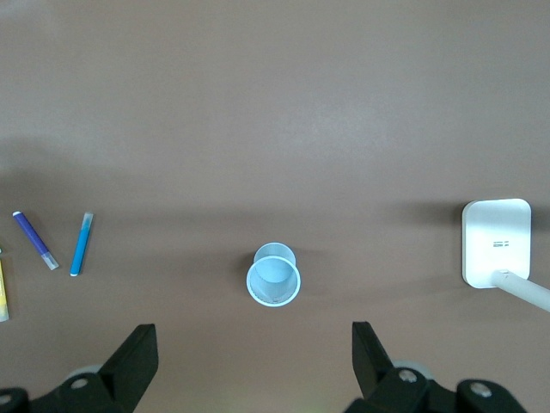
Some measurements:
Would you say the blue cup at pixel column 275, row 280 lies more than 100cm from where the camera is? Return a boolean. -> False
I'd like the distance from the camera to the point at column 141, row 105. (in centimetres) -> Approximately 61.8cm.
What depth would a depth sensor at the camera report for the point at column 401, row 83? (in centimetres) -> Approximately 59.9cm.
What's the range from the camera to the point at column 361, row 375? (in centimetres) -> Approximately 13.1cm.
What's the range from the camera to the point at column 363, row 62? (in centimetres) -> Approximately 59.5cm.
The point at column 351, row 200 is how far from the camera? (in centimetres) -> Approximately 63.2cm.
